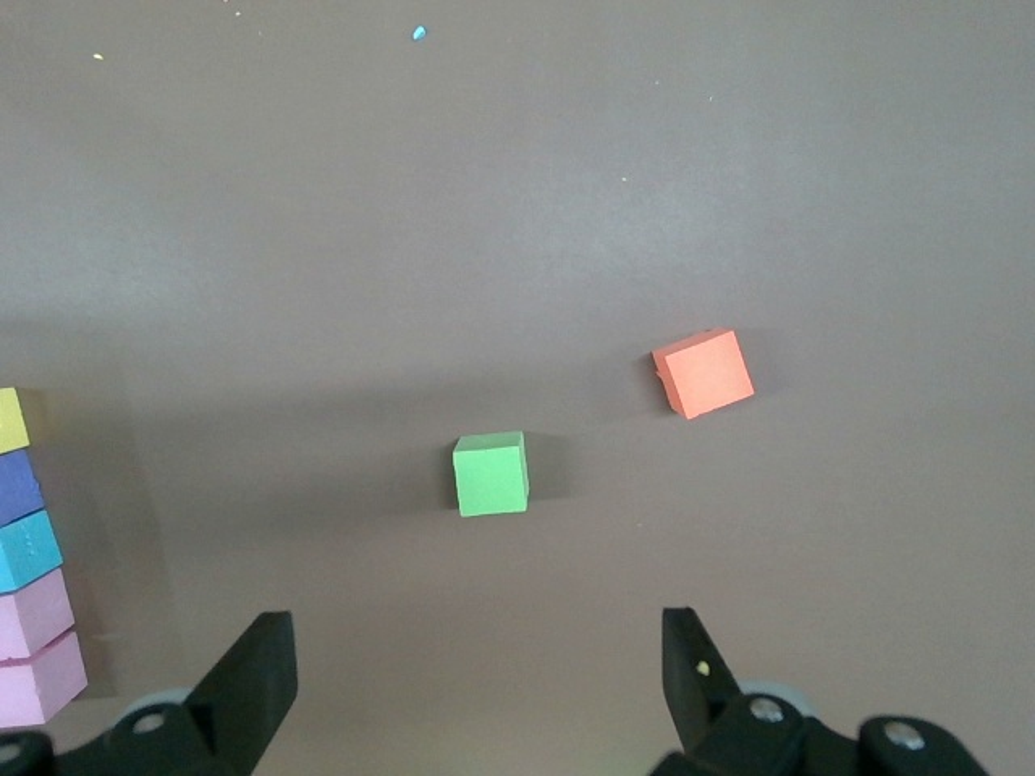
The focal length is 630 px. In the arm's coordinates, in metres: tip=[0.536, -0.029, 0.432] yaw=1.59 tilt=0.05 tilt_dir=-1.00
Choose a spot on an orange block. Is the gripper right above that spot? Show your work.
Orange block: at (702, 371)
Where the gripper would land: (525, 387)
Gap right in the picture ≈ 0.151 m
Gap up in the picture ≈ 0.021 m
Picture right, in the arm's axes = (cos(yaw), sin(yaw)) = (cos(1.59), sin(1.59)) = (-0.019, 1.000)
Picture up, in the arm's axes = (-sin(yaw), cos(yaw)) = (-1.000, -0.019)
Move = gap right × picture right + gap up × picture up = 0.151 × (-0.019, 1.000) + 0.021 × (-1.000, -0.019) = (-0.024, 0.151) m
Target = tip + move = (0.536, -0.029) + (-0.024, 0.151) = (0.512, 0.122) m
Length of the move = √((-0.024)² + 0.151²) = 0.153 m
Lined up (within 0.02 m)? 0.153 ≥ 0.02, so no
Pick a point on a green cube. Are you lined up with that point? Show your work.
Green cube: at (490, 468)
Where the gripper would land: (525, 387)
Gap right in the picture ≈ -0.029 m
Gap up in the picture ≈ -0.063 m
Picture right, in the arm's axes = (cos(yaw), sin(yaw)) = (cos(1.59), sin(1.59)) = (-0.019, 1.000)
Picture up, in the arm's axes = (-sin(yaw), cos(yaw)) = (-1.000, -0.019)
Move = gap right × picture right + gap up × picture up = -0.029 × (-0.019, 1.000) + (-0.063) × (-1.000, -0.019) = (0.064, -0.028) m
Target = tip + move = (0.536, -0.029) + (0.064, -0.028) = (0.600, -0.057) m
Length of the move = √(0.064² + (-0.028)²) = 0.070 m
Lined up (within 0.02 m)? 0.070 ≥ 0.02, so no
